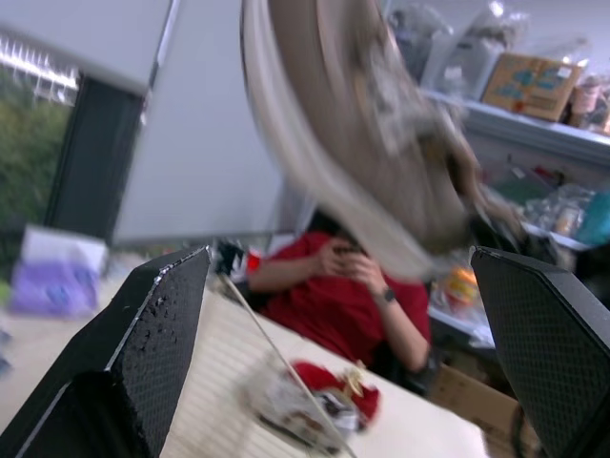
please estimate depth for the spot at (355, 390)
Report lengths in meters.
0.58 m.
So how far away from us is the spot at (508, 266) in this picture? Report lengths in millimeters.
87 mm.
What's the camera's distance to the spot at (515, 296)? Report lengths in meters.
0.08 m.
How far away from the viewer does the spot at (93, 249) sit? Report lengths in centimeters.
58 cm.
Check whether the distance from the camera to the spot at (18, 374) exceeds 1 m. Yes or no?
No.
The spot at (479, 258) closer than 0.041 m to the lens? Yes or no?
No.
